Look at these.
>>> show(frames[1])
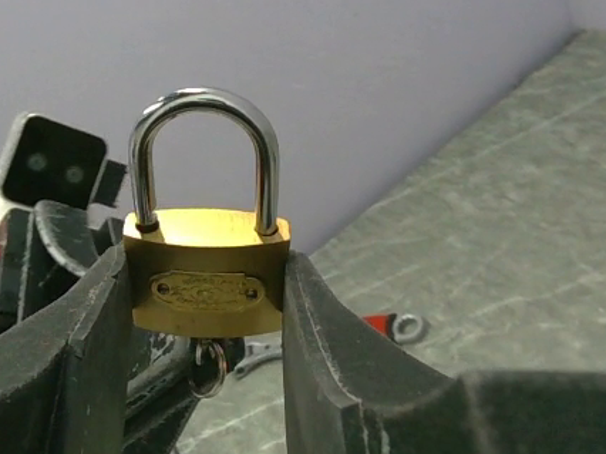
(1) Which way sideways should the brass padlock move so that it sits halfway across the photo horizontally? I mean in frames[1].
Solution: right
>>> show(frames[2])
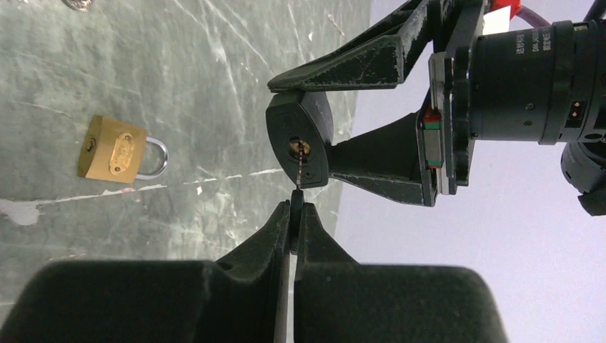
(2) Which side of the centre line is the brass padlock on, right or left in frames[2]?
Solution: left
